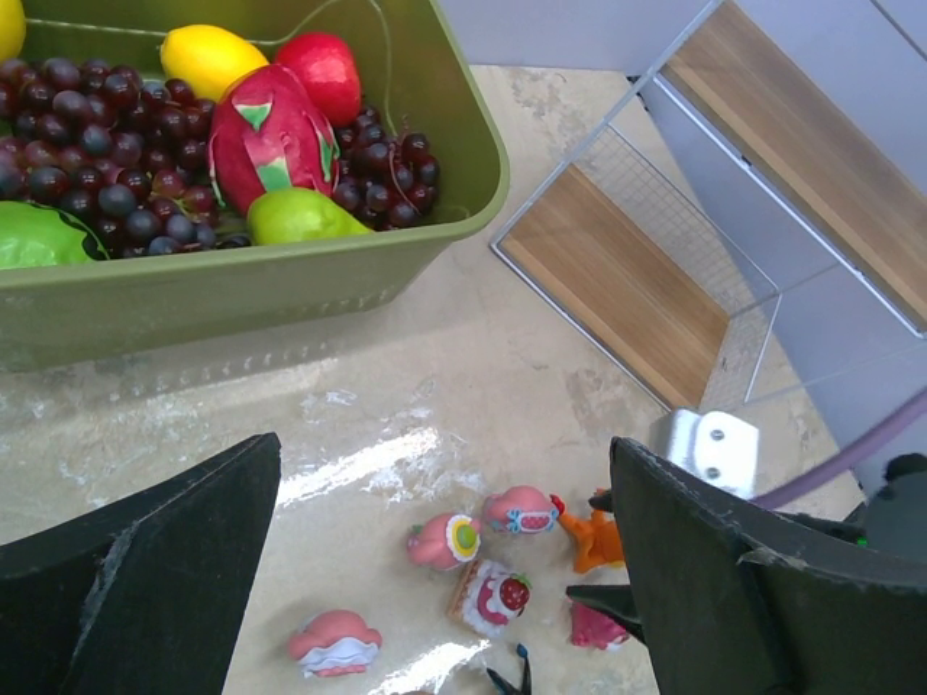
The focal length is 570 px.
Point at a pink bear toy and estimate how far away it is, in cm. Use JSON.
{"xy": [442, 543], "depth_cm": 39.6}
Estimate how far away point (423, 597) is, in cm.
43.1
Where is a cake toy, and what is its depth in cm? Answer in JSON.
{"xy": [336, 645], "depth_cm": 33.8}
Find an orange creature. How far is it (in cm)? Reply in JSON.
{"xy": [597, 536], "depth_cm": 48.8}
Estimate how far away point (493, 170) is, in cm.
40.8
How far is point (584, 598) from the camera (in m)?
0.36
